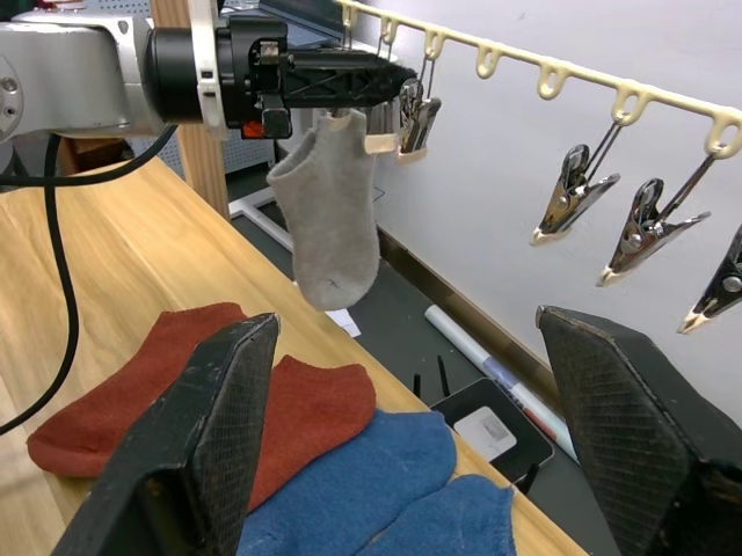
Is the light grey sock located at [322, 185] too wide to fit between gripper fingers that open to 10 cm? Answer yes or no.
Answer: No
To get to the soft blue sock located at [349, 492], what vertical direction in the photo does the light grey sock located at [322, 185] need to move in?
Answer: down
